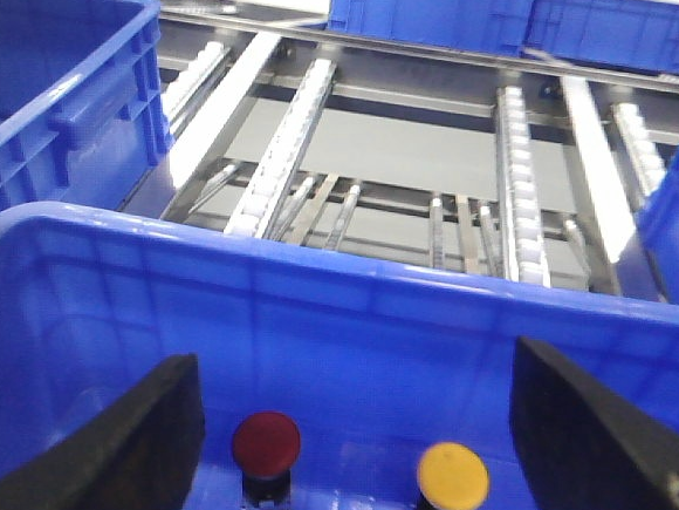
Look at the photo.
depth margin point [5, 305] over point [530, 423]	22.1 centimeters
nearer item, point [602, 53] vs point [23, 305]	Point [23, 305]
camera-to-point [451, 68] distance	91.6 centimeters
depth reading for point [165, 463]	9.7 centimeters
point [487, 14] depth estimate	122.0 centimeters
